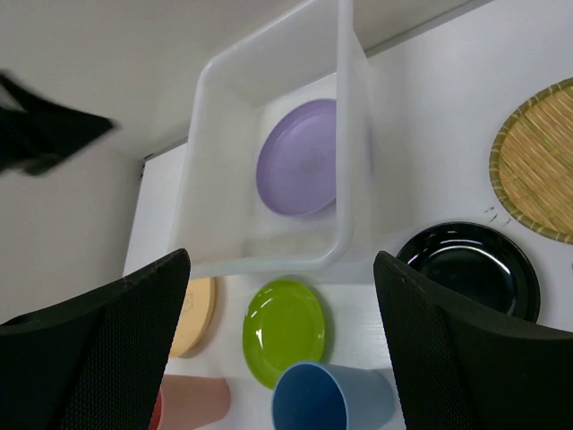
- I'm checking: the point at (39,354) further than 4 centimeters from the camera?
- Yes.
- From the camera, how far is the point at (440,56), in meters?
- Roughly 0.480 meters.
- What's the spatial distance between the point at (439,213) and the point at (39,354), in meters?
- That's roughly 0.421 meters.
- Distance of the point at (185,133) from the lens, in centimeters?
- It's roughly 85.8 centimeters from the lens.
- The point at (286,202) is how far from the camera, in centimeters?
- Roughly 57.0 centimeters.
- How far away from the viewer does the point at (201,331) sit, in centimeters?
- The camera is 60.3 centimeters from the point at (201,331).
